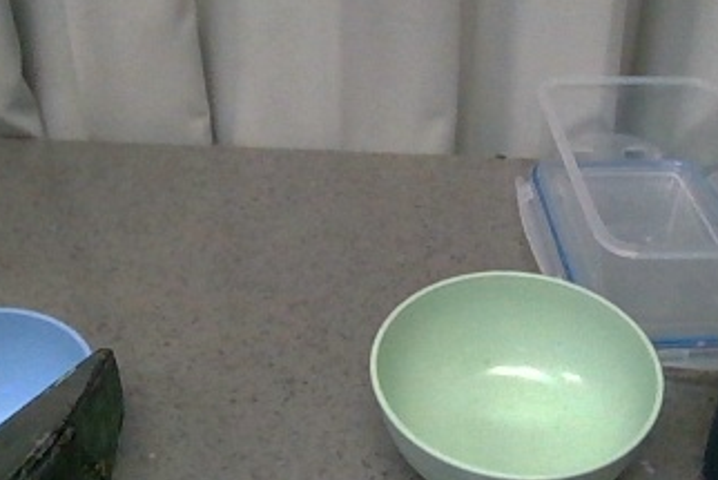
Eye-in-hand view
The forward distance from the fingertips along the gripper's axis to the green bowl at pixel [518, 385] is 278 mm.
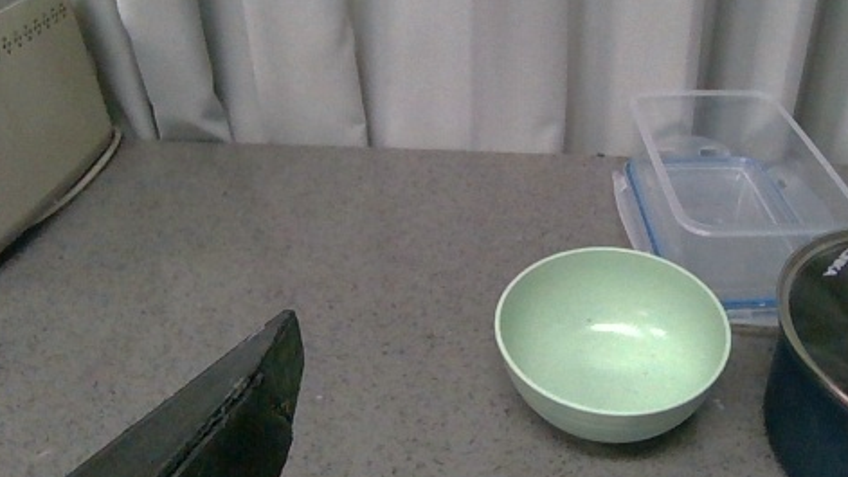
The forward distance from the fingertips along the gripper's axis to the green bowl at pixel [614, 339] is 277 mm.
